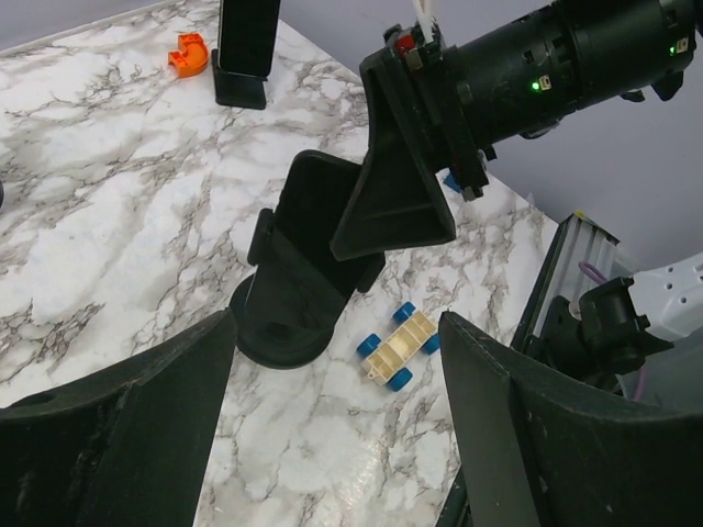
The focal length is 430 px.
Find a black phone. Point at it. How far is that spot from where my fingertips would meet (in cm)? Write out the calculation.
Where the fingertips would meet: pixel (335, 323), depth: about 14.9 cm
Black phone: pixel (247, 21), depth: about 54.0 cm
Ahead = object depth - fingertip depth = 54.0 - 14.9 = 39.1 cm
Right of the fingertips: about -12.9 cm
Down from the fingertips: about -33.2 cm
Total distance = sqrt(ahead^2 + right^2 + down^2) = sqrt(39.1^2 + (-12.9)^2 + (-33.2)^2) = 52.9 cm
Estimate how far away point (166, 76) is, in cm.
58.2
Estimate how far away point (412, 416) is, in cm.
45.2
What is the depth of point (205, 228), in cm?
48.2
